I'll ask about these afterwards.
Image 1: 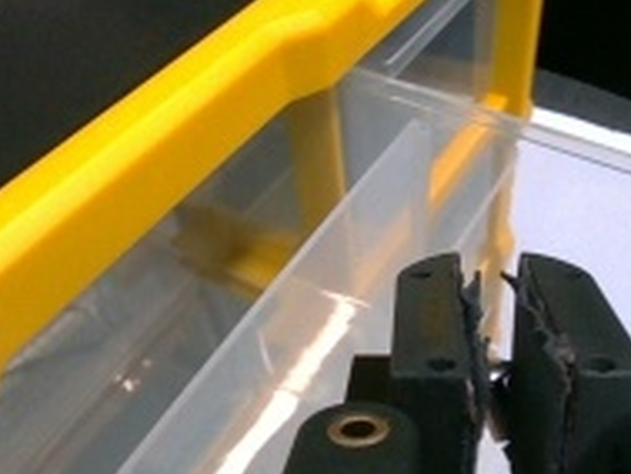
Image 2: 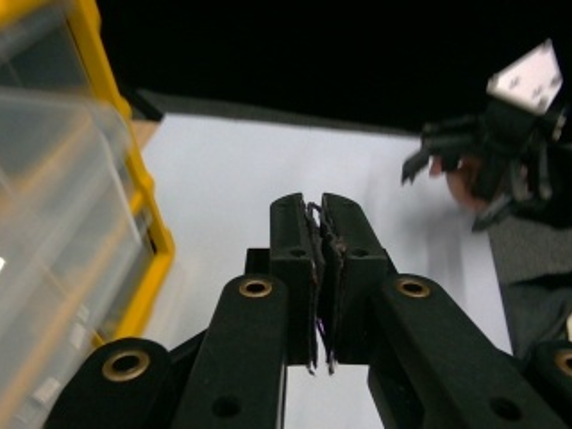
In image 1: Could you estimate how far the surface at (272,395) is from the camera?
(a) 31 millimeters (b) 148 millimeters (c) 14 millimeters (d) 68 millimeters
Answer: b
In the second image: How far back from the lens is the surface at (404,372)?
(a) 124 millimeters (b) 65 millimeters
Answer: b
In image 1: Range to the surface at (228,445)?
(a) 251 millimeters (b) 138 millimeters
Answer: b
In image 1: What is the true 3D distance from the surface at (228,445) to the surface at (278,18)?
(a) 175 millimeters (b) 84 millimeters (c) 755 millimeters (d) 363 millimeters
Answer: b
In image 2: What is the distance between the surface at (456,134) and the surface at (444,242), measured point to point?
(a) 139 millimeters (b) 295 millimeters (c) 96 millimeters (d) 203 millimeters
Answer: a
